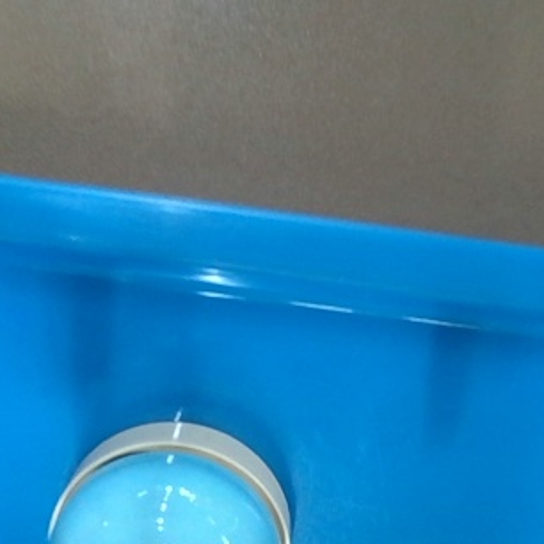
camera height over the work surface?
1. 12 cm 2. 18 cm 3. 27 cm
2
